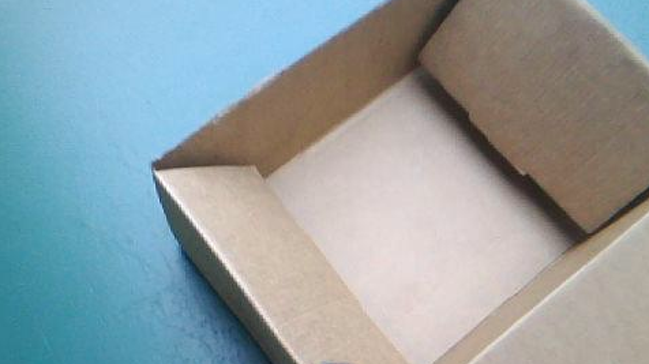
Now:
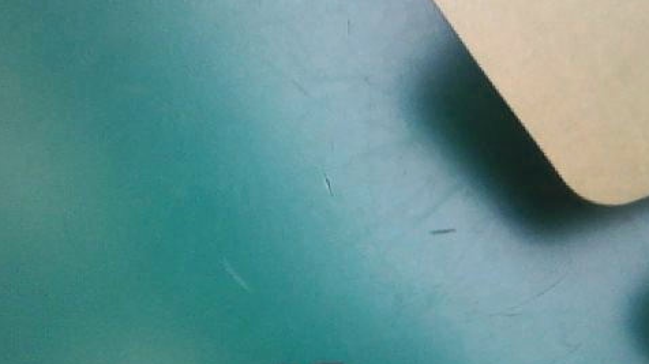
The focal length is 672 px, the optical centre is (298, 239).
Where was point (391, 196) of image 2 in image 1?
out of view
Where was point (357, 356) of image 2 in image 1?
out of view
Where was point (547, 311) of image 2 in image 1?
out of view
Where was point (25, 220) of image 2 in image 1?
out of view
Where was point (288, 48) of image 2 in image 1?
out of view
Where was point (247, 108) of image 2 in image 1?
out of view
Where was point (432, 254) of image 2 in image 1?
out of view
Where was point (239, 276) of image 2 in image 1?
out of view
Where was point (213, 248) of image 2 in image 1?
out of view
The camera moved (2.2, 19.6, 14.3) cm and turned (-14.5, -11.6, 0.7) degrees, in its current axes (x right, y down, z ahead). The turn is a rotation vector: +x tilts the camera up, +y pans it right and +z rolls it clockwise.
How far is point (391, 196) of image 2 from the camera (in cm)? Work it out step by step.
Same point in image 1: out of view, so can't triangulate
Estimated depth ≈ 27.9 cm
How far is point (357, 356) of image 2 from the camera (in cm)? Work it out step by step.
Same point in image 1: out of view, so can't triangulate
Estimated depth ≈ 27.2 cm
